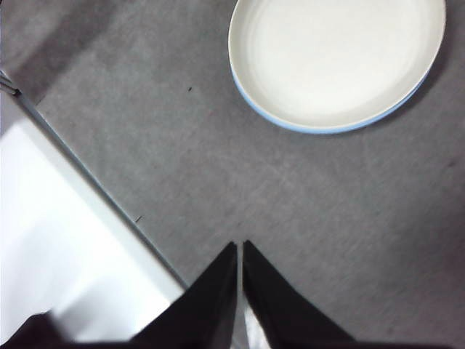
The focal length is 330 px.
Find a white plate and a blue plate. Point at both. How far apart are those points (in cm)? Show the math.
White plate: pixel (338, 59), depth ≈ 33.7 cm
Blue plate: pixel (320, 129), depth ≈ 30.8 cm
Gap across the image ≈ 7.9 cm
Depth gap = 33.7 - 30.8 = 2.9 cm
Distance = sqrt(gap across the image^2 + depth gap^2) = sqrt(7.9^2 + 2.9^2) = 8.4 cm
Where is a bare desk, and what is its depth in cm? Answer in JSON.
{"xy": [219, 167], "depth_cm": 35.0}
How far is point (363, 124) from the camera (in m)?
0.304
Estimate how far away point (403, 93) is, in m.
0.294
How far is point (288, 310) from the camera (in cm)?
7.6
